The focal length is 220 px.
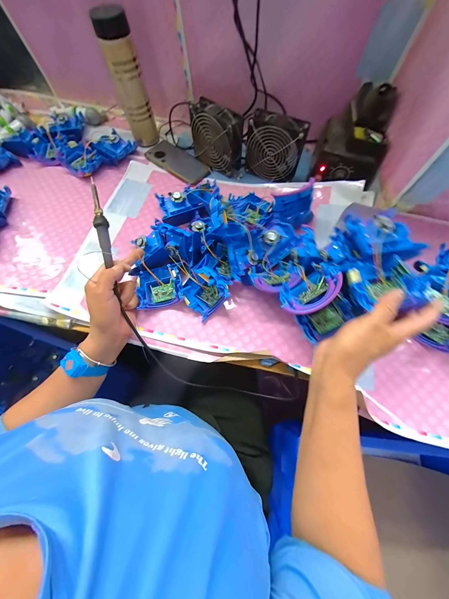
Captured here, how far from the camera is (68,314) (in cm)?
39.4

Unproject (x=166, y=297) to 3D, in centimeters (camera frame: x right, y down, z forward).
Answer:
(-10.6, -0.4, 39.8)

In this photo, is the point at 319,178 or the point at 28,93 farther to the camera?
the point at 28,93

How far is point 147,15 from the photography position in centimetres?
41.7

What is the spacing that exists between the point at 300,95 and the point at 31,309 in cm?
73.0

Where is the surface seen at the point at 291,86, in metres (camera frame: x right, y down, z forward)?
(0.151, -0.479, 0.492)

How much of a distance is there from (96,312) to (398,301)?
0.41m

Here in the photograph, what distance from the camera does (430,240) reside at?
414mm

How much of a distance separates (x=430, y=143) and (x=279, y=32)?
13.77 inches

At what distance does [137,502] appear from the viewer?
17.9 centimetres

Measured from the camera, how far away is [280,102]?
1.711 ft

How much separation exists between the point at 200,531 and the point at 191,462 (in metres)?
0.07

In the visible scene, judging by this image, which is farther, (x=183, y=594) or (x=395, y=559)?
(x=395, y=559)

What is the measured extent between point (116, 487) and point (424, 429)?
401 mm

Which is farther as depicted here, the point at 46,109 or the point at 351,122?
the point at 46,109

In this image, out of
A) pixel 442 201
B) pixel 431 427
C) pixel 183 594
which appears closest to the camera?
pixel 183 594

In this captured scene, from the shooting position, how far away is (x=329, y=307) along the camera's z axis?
0.35 meters

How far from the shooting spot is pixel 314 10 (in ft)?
1.29

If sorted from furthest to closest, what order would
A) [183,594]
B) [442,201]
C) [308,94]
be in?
[308,94] → [442,201] → [183,594]

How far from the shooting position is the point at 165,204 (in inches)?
18.68

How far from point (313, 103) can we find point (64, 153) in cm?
59.9

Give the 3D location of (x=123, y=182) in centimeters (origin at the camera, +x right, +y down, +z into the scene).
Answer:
(-24.2, -28.1, 52.4)

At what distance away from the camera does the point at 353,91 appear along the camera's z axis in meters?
0.48
